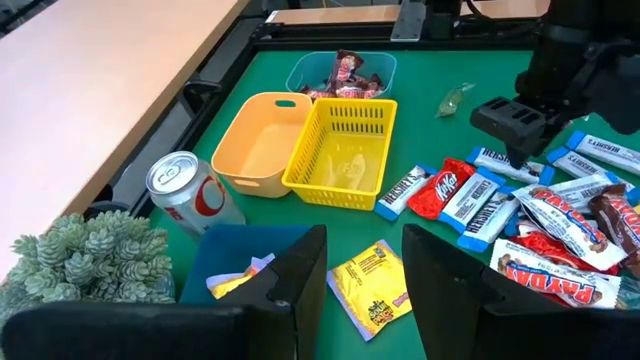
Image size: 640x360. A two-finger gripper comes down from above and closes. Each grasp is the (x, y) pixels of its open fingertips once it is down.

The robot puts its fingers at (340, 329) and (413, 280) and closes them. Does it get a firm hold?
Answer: Yes

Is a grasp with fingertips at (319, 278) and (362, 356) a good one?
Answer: No

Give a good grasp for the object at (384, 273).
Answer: [[324, 289], [409, 287]]

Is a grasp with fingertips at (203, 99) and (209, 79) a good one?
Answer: Yes

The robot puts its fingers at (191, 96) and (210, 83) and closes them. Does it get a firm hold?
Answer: Yes

